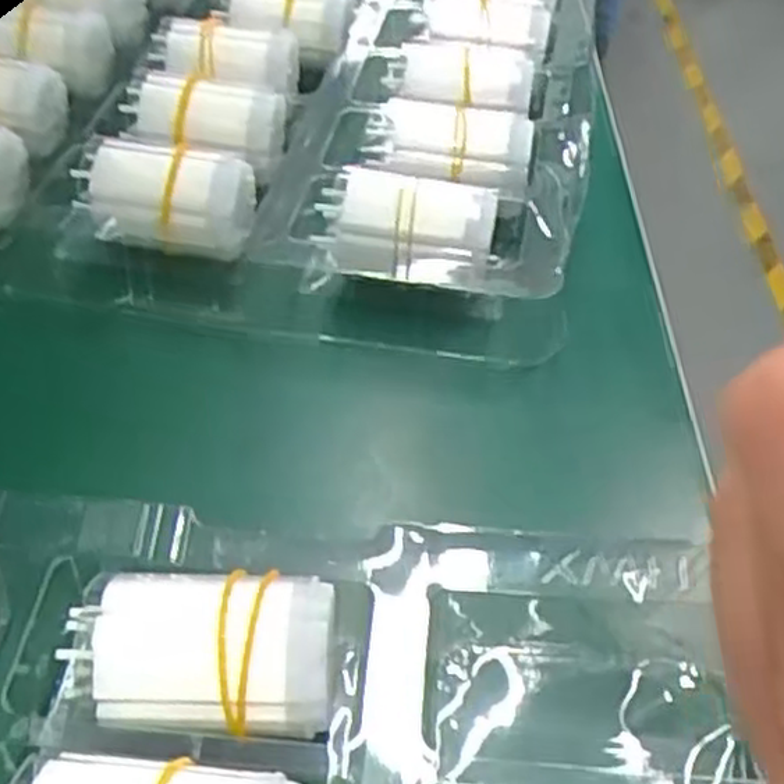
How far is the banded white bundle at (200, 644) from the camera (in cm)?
24.1
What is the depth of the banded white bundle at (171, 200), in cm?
36.4
